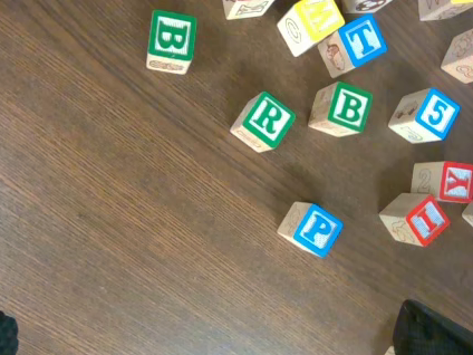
### Would a hand coming straight in from the left edge of the frame pass the yellow block near (314, 18)'s horizontal position before reaching the wooden block near (425, 113)'s?
yes

### To nest the wooden block near (425, 113) onto the yellow block near (314, 18), which horizontal direction must the wooden block near (425, 113) move as the camera sees it: left or right?
left

